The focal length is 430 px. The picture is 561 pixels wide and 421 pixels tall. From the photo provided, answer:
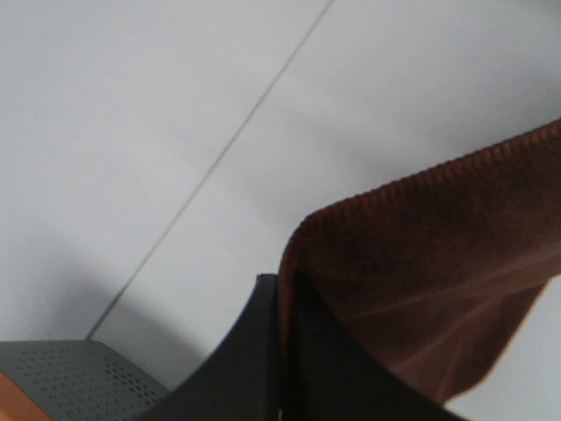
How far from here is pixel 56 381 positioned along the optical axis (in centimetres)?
34.1

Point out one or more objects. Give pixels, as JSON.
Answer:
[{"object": "towel", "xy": [421, 290]}]

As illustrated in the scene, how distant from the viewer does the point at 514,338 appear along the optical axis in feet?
1.163

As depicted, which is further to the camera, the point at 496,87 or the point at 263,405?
the point at 496,87

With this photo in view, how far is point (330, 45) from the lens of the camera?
0.483 meters

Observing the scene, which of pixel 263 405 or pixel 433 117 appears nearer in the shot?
pixel 263 405

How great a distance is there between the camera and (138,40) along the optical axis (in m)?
0.582

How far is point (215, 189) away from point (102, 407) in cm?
23.5

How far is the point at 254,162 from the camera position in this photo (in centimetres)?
47.8

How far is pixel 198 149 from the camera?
50.6cm

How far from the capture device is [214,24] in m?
0.546

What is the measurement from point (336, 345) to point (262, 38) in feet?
1.589

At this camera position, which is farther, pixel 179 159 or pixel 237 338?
pixel 179 159

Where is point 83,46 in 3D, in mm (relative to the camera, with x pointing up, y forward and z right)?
(204, 614, -274)

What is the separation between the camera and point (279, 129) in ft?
1.568

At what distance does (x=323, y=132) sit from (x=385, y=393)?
1.329ft

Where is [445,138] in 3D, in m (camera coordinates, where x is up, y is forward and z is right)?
(0.051, 0.415, 0.159)

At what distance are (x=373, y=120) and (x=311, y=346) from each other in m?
0.387
